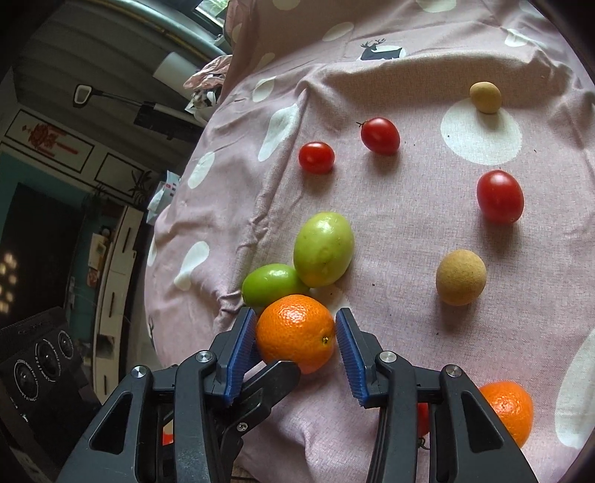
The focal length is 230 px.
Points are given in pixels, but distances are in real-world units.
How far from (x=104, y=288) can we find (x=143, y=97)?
59.17 inches

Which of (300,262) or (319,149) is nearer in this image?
(300,262)

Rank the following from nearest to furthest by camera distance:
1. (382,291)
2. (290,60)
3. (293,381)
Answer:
(293,381) → (382,291) → (290,60)

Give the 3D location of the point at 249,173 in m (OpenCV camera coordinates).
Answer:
(-0.047, -0.081, 0.215)

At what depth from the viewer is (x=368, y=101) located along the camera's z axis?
0.163 m

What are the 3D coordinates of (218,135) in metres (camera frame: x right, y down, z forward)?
(-0.134, -0.206, 0.340)

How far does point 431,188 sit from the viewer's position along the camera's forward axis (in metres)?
0.123

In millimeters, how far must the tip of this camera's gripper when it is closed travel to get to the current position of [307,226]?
54

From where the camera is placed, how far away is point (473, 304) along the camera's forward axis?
0.090 meters

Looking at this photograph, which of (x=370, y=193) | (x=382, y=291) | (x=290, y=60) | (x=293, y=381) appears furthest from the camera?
(x=290, y=60)

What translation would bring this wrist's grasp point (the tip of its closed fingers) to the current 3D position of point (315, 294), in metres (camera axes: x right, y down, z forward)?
(0.012, -0.010, 0.021)

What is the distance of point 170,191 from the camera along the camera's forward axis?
83.5 cm

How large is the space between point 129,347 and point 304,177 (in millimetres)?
2215

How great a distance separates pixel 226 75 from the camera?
42.8 cm

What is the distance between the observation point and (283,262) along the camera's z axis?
0.560 feet

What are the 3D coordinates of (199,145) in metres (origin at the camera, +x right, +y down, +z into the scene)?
(-0.196, -0.219, 0.392)

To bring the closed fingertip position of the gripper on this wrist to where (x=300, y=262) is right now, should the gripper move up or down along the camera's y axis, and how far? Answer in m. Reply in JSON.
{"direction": "up", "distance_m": 0.032}

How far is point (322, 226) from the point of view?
127 mm

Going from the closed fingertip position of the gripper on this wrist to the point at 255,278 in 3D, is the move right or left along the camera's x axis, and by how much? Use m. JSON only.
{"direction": "left", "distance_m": 0.028}

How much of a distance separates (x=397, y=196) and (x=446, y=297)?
0.074 metres

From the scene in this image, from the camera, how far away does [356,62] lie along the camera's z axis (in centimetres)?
16.3

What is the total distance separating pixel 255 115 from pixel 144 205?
202.2 cm

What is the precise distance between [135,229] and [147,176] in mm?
579

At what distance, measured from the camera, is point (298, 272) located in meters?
0.136

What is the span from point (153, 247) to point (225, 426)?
0.397 meters

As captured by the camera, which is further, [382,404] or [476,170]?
[476,170]

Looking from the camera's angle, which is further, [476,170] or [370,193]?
[370,193]
